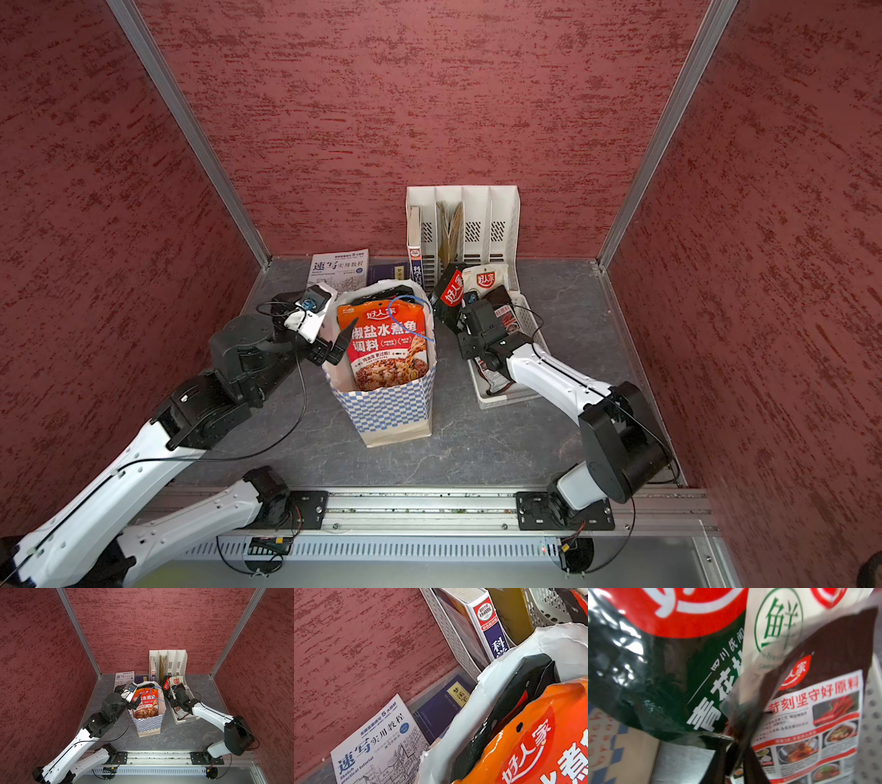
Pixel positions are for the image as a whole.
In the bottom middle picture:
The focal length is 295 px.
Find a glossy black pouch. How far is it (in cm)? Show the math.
Pixel: (518, 691)
Edge pixels: (459, 753), (552, 659)
Span in pixels = sqrt((552 - 459)^2 + (753 - 659)^2) = 132 px
Actual span: about 12.4 cm
Depth = focal length * actual span / span in pixels = 295 * 12.4 / 132 = 27.7 cm
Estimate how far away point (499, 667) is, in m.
0.267
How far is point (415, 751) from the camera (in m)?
0.558
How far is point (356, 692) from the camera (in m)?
0.649
